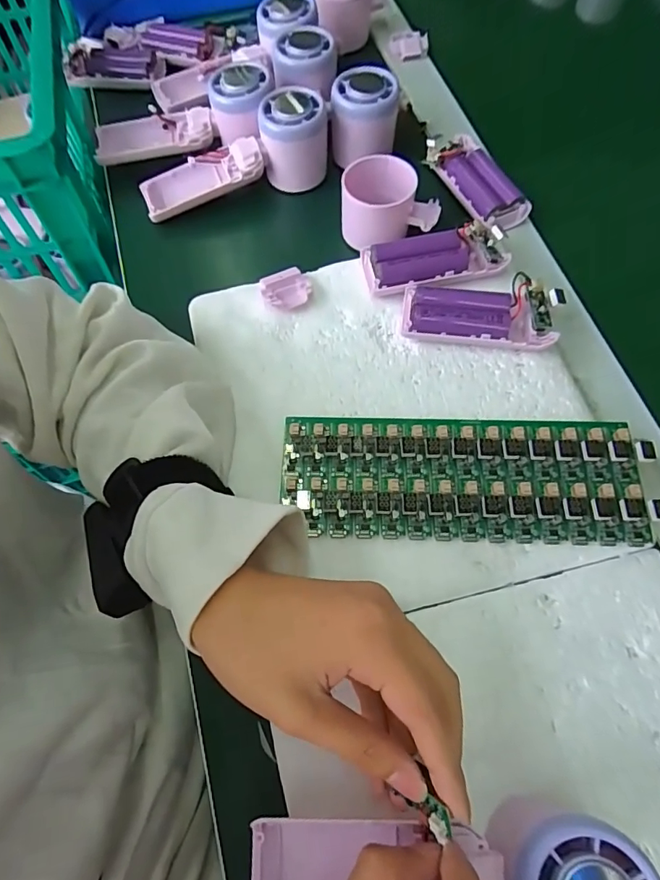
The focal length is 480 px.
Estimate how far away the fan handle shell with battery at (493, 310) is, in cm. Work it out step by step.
Edges: (407, 290), (561, 304)
Real size ≈ 10.9 cm
Size in pixels = √((561 − 407)² + (304 − 290)²) = 155 px
Depth = focal length × real size / size in pixels = 480 × 10.9 / 155 = 33.8 cm
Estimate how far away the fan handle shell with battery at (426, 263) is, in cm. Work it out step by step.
Edges: (364, 275), (503, 242)
Real size ≈ 10.7 cm
Size in pixels = √((503 − 364)² + (275 − 242)²) = 143 px
Depth = focal length × real size / size in pixels = 480 × 10.7 / 143 = 35.9 cm
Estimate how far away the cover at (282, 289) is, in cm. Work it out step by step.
Edges: (261, 298), (311, 282)
Real size ≈ 4.0 cm
Size in pixels = √((311 − 261)² + (298 − 282)²) = 52 px
Depth = focal length × real size / size in pixels = 480 × 4.0 / 52 = 36.9 cm
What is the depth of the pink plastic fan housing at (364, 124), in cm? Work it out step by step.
Edges: (360, 65), (360, 159)
Real size ≈ 8.0 cm
Size in pixels = 159 − 65 = 94 px
Depth = focal length × real size / size in pixels = 480 × 8.0 / 94 = 40.9 cm
